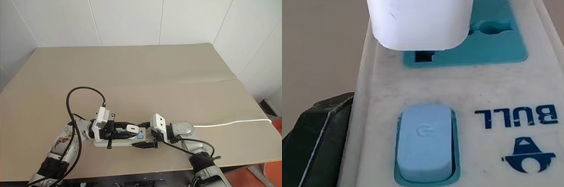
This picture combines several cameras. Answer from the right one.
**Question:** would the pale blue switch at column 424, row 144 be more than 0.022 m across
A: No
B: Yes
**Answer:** A

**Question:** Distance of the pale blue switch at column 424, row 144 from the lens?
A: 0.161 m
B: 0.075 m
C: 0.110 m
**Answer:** B

